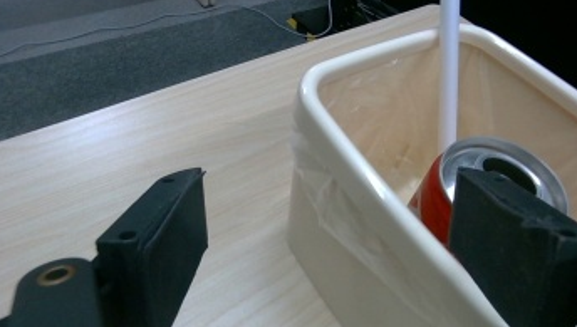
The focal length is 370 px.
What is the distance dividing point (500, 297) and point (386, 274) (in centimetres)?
8.7

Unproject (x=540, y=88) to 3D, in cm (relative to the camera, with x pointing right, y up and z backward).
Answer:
(15.5, 4.6, -21.6)

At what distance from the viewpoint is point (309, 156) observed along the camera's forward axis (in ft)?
0.599

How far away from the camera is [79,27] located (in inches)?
57.25

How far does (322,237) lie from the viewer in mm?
221

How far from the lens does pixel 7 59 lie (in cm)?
130.4

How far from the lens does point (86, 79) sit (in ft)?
4.204

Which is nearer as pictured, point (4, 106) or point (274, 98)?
point (274, 98)

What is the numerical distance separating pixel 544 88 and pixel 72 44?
5.156 feet

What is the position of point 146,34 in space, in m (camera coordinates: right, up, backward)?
(-0.564, 0.515, -1.472)

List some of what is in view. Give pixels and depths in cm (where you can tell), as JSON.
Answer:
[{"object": "can", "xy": [490, 166]}, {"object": "straw", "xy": [450, 47], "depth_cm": 22.0}]

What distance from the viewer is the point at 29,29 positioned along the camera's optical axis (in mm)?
1418

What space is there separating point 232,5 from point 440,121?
161.9 cm

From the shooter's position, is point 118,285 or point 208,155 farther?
point 208,155

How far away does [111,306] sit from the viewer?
0.068 metres

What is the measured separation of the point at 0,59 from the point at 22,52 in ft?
0.226

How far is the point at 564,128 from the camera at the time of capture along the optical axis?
8.40 inches

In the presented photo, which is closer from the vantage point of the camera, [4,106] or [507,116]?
[507,116]
